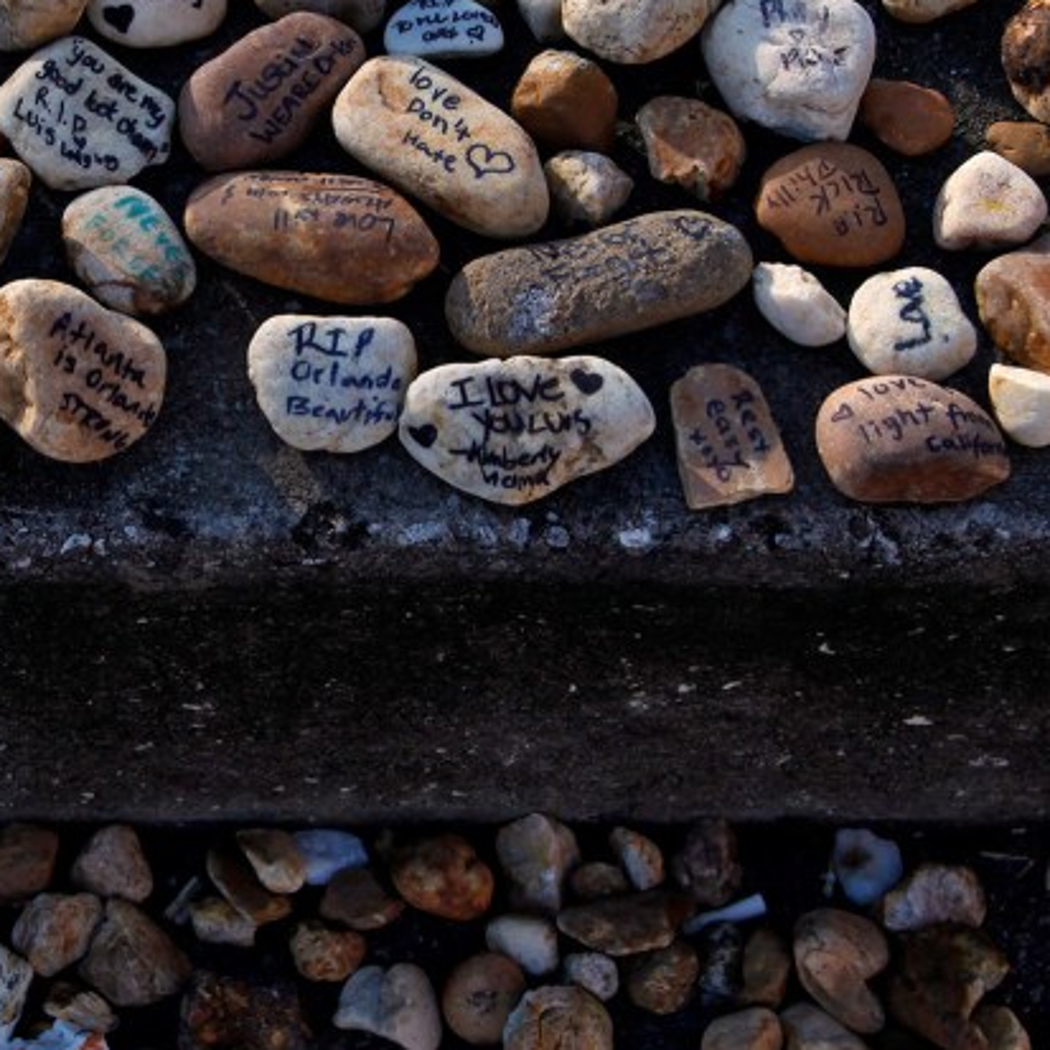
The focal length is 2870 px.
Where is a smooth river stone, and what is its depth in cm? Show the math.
Location: (598, 286)
Edges: (446, 319), (751, 250)
Size in the image = √((751 − 446)² + (319 − 250)²) = 313 px
Actual size ≈ 7.9 cm
Distance = focal length × actual size ÷ size in the image = 2870 × 7.9 ÷ 313 = 72.4 cm
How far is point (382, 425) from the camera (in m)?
0.717
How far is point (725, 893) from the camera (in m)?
0.823
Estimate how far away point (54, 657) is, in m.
0.752
